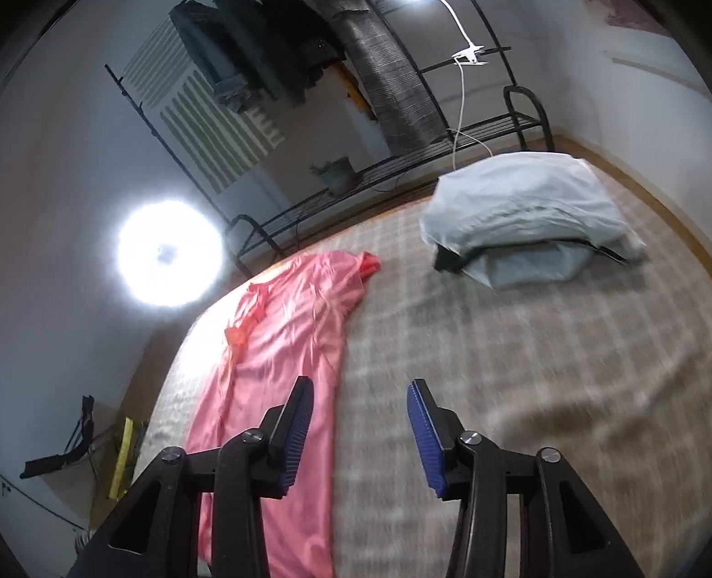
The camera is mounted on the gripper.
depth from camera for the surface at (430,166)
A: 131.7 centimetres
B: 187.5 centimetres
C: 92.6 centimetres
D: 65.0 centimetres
A
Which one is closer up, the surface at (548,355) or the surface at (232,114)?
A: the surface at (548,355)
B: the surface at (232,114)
A
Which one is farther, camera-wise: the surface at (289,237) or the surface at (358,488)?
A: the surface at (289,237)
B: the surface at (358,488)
A
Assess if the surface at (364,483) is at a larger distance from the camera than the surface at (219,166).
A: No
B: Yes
A
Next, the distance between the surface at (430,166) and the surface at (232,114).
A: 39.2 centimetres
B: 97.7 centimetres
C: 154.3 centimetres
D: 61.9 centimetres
B
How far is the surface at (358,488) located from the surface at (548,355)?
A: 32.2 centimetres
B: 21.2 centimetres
B
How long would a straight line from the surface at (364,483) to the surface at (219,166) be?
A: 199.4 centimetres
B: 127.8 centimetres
B
